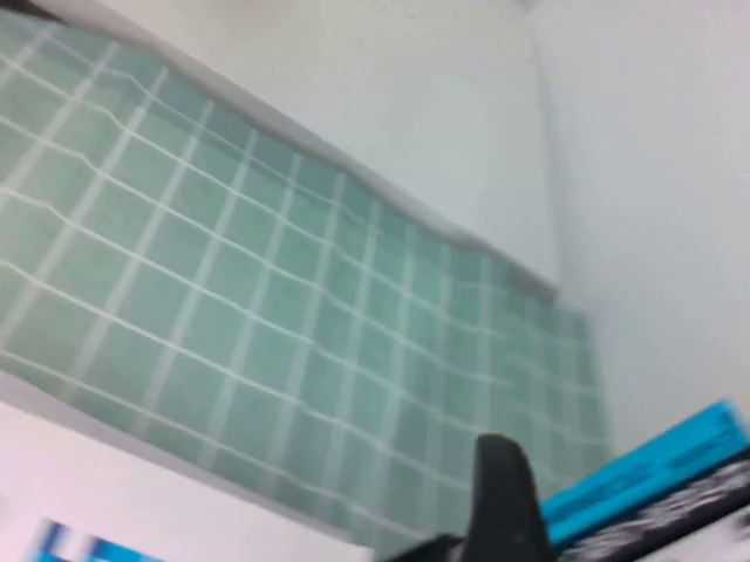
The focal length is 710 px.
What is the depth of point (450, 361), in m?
0.500
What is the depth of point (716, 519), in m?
0.238
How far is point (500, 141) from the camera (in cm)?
73.6
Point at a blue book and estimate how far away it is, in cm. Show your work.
Pixel: (691, 447)
Edges: (632, 451), (656, 494)
Size in pixels = sqrt((656 - 632)^2 + (494 - 451)^2) = 49 px
Physical size: about 1.7 cm
Distance = focal length * physical size / size in pixels = 710 * 1.7 / 49 = 24.6 cm
